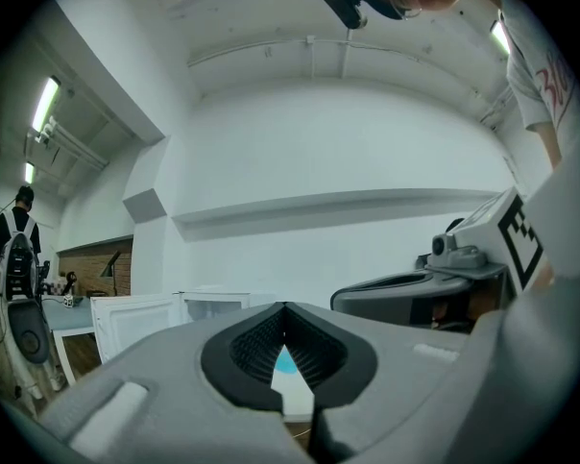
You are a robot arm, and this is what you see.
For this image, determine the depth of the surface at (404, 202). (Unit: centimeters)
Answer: 93.8 cm
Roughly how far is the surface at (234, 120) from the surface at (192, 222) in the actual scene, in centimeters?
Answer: 97.2 cm
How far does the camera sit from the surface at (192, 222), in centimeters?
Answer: 101.0 cm
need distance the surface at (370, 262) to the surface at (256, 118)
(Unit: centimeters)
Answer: 143.4 cm
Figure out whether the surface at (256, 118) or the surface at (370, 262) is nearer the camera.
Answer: the surface at (370, 262)
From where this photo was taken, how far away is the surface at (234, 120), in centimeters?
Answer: 106.5 cm
